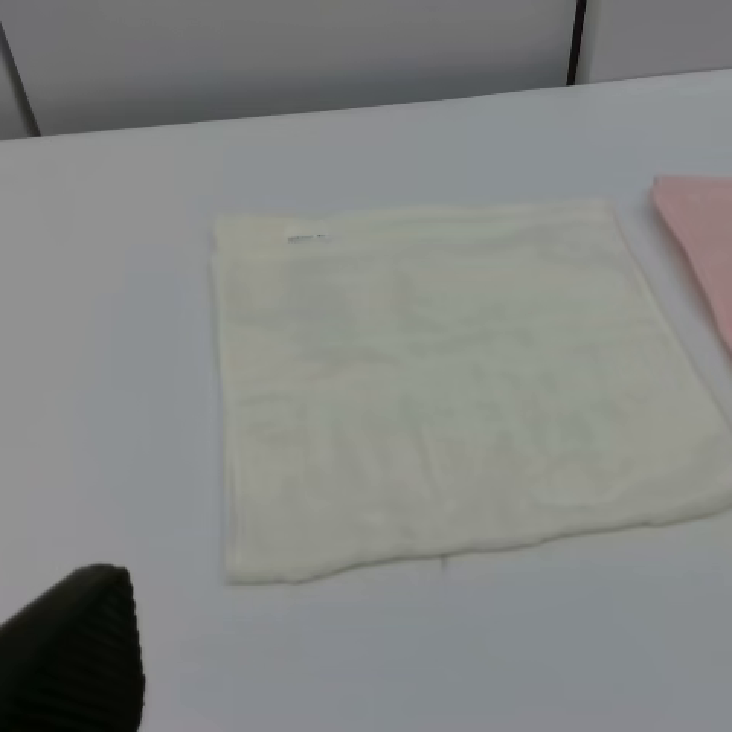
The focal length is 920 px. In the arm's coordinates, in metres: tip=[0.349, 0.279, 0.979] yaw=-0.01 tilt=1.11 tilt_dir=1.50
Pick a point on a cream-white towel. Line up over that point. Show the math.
Cream-white towel: pixel (464, 389)
Spot straight below the gripper: below the image
Gap right in the image ≈ 0.050 m
Gap up in the image ≈ 0.251 m
Image right, in the arm's axes = (cos(yaw), sin(yaw)) = (cos(-0.01), sin(-0.01)) = (1.000, -0.010)
Image up, in the arm's axes = (-sin(yaw), cos(yaw)) = (0.010, 1.000)
Move = gap right × image right + gap up × image up = 0.050 × (1.000, -0.010) + 0.251 × (0.010, 1.000) = (0.053, 0.251) m
Goal = tip + move = (0.349, 0.279) + (0.053, 0.251) = (0.402, 0.530) m
Distance to move = √(0.053² + 0.251²) = 0.257 m
Lined up before the move (within 0.02 m)? 0.257 ≥ 0.02, so no
